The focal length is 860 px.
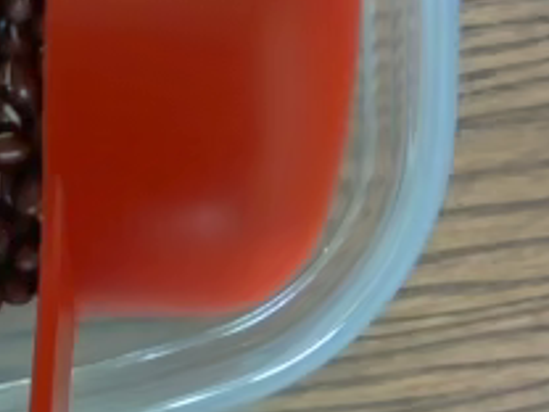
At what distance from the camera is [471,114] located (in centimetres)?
21.3

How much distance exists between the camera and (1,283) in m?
0.141

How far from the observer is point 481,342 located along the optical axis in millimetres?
234

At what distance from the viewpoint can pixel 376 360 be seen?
22.6cm

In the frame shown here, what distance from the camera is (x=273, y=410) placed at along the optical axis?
220 mm

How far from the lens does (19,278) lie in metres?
0.141

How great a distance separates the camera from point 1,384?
19.2 cm

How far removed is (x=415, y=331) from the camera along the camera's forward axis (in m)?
0.227

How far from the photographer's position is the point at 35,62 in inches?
5.36
